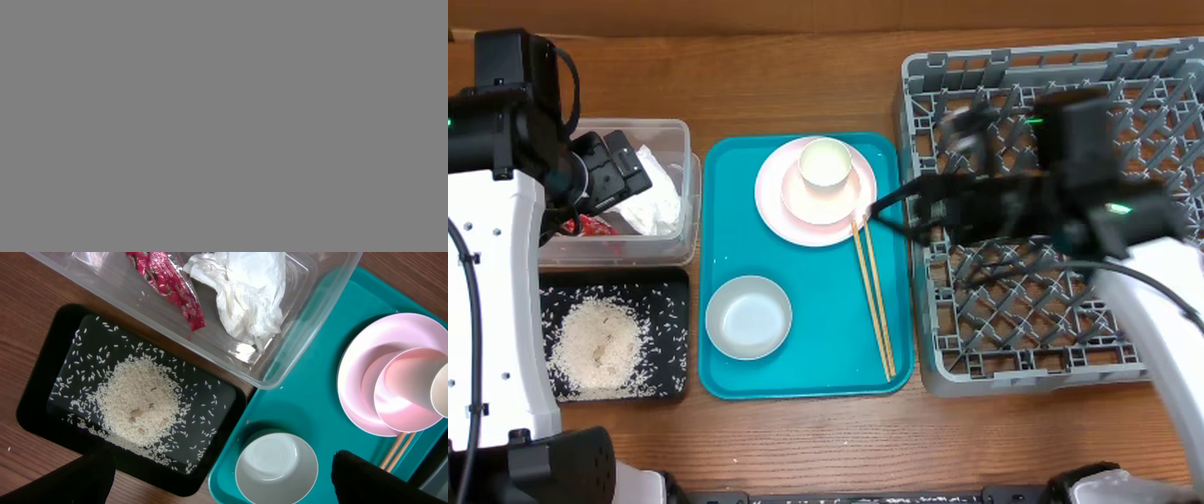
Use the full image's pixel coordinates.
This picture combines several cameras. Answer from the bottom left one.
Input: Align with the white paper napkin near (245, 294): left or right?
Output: Right
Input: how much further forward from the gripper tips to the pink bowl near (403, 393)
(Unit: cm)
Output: 20.5cm
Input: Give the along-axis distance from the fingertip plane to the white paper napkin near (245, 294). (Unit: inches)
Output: 9.5in
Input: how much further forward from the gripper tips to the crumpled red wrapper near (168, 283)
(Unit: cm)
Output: 24.1cm
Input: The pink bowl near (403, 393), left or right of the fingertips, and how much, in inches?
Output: 9.8in right
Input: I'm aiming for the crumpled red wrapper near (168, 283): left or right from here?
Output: Left
